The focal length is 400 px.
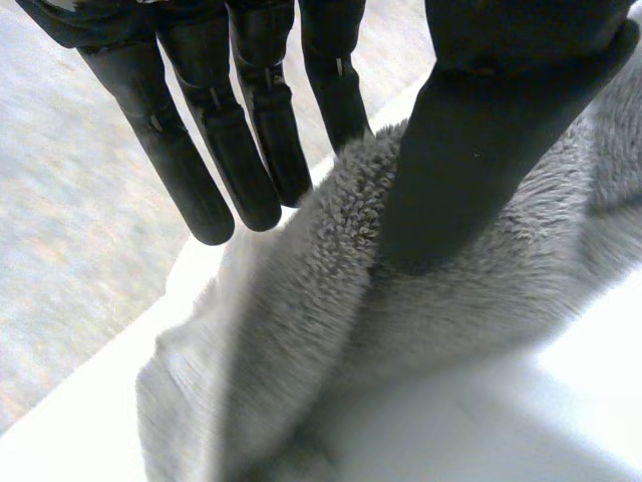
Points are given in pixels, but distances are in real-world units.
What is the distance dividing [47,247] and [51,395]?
0.20 meters

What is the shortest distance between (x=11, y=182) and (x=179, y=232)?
21.1 cm

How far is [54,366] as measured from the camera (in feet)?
1.75

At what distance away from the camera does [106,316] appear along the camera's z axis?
554 millimetres

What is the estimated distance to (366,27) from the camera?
678 millimetres

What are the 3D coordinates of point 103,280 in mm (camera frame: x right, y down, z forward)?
(-305, 51, 548)

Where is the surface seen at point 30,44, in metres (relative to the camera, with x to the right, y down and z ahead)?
(-0.366, -0.251, 0.491)

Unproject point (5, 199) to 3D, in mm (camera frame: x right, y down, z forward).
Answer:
(-400, -57, 494)

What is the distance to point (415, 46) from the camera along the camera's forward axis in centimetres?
72.6

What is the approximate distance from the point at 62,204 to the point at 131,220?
3.39 inches

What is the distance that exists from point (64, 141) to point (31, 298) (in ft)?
0.70

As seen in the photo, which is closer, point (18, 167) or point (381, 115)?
point (18, 167)

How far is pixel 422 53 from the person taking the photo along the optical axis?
2.405ft

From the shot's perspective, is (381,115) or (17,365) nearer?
(17,365)

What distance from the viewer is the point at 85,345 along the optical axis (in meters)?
0.55

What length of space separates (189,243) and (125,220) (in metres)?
0.09

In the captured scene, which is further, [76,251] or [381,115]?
[381,115]

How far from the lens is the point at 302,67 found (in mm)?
640

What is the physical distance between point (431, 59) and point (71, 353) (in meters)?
0.78

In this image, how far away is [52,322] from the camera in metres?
0.53

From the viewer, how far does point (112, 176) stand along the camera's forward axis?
21.30 inches
